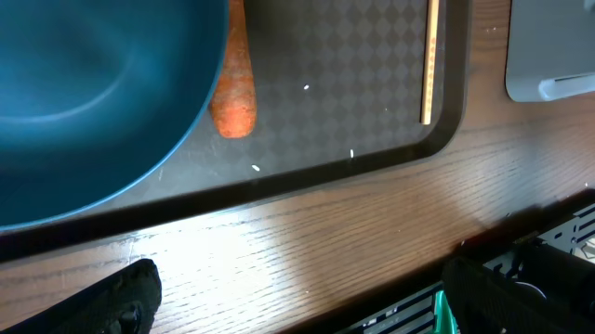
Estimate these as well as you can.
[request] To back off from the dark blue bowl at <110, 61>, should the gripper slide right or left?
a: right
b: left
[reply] a
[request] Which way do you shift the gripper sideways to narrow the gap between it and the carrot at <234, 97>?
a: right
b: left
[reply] b
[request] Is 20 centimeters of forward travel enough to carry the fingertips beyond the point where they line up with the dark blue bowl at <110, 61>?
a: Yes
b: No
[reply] a
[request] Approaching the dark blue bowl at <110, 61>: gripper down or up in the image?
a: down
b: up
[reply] b
